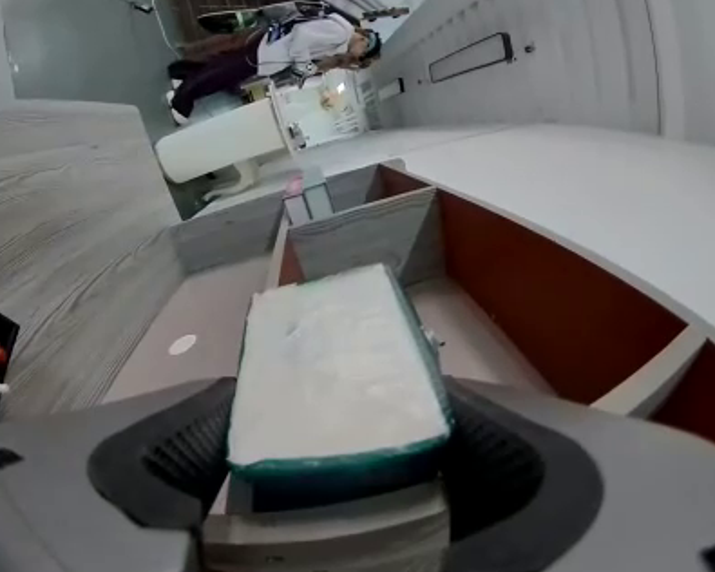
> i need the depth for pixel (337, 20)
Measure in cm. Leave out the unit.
129.2
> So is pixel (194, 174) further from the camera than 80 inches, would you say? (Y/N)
N
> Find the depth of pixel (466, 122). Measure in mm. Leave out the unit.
2559
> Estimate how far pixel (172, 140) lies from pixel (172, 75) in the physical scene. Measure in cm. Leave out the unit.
85.7
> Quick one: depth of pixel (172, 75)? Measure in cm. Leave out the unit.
139.5
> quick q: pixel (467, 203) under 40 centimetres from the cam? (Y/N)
Y
